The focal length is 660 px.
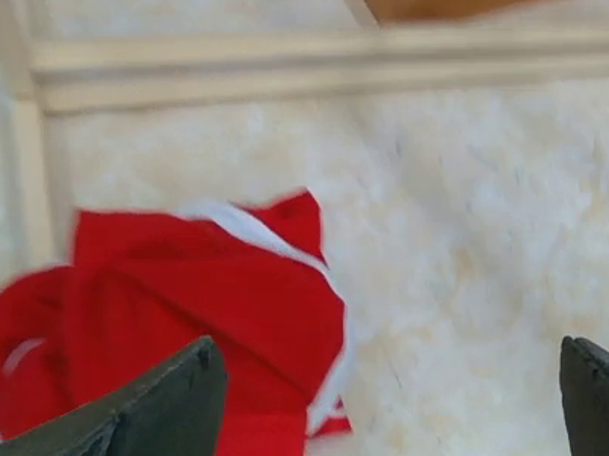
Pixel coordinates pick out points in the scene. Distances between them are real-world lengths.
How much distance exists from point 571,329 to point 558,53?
7.86 inches

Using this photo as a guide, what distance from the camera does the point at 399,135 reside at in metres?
0.413

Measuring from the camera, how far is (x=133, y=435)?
0.098 meters

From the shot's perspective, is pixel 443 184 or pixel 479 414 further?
pixel 443 184

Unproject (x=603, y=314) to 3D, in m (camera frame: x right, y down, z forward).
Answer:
(0.184, 0.053, 0.379)

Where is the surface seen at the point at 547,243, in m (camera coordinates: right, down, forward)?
(0.153, 0.010, 0.395)

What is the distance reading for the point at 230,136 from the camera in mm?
393

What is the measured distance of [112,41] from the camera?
0.354 meters

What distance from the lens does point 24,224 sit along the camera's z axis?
0.351 meters

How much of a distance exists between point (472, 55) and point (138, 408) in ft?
1.242

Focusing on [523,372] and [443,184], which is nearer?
[523,372]

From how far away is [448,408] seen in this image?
13.35 inches

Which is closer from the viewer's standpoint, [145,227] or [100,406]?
[100,406]

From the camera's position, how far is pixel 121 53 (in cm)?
35.5

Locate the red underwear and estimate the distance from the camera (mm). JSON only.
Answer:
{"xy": [179, 301], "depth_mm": 241}

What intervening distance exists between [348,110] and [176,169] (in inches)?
4.45

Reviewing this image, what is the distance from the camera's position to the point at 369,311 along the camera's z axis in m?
0.357

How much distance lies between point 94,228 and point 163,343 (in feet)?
0.156
